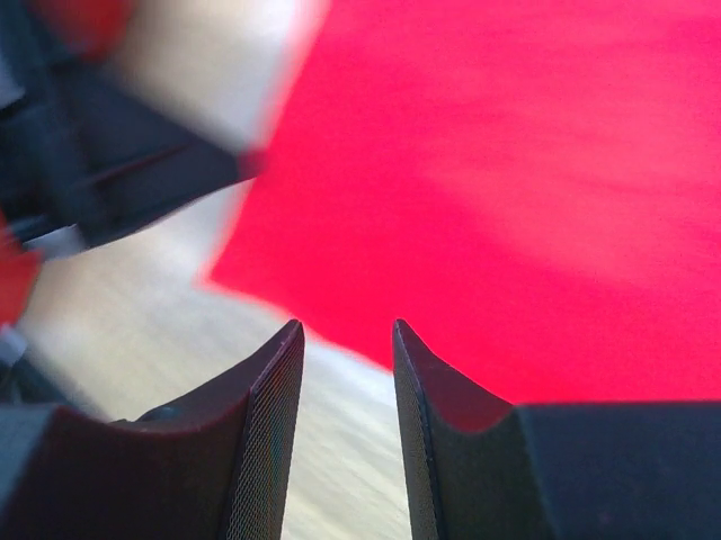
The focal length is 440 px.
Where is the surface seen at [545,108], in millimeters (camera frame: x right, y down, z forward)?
(82, -74, 197)

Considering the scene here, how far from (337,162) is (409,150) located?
4.0 cm

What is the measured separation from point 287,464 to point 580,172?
0.553 feet

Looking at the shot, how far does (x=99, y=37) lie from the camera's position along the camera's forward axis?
0.946 ft

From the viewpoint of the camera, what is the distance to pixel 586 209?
194mm

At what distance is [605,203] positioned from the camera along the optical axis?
19.1 centimetres

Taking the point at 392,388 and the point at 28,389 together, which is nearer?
the point at 392,388

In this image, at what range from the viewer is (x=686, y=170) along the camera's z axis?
179 millimetres

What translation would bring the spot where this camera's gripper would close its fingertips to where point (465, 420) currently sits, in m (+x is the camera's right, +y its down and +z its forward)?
(0.022, 0.004, -0.080)

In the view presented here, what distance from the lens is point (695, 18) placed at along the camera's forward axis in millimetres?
176

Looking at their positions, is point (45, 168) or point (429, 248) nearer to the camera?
point (45, 168)

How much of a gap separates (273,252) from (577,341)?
164mm

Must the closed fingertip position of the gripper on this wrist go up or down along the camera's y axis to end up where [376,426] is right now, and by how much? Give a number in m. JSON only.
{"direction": "down", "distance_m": 0.063}

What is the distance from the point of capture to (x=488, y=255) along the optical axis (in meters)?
0.211

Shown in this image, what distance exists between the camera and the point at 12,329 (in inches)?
13.65

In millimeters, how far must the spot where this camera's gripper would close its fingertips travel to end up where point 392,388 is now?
95

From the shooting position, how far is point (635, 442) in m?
0.032

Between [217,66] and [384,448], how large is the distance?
0.789 feet

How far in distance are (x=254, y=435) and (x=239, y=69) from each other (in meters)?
0.236

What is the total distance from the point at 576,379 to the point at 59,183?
0.726ft

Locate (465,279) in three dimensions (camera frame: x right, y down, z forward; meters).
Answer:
(0.050, 0.003, 0.215)

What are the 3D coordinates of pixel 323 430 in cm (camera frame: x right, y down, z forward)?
(-2.2, 8.9, 24.8)

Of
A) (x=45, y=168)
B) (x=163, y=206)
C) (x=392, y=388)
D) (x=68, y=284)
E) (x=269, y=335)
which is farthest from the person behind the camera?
(x=68, y=284)

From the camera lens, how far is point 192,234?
27.7 centimetres

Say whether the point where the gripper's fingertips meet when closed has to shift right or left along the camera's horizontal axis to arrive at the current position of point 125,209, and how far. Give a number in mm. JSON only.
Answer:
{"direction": "left", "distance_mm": 87}

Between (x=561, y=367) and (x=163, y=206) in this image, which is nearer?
(x=163, y=206)

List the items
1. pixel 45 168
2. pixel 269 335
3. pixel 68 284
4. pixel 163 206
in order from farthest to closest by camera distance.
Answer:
pixel 68 284 → pixel 269 335 → pixel 163 206 → pixel 45 168
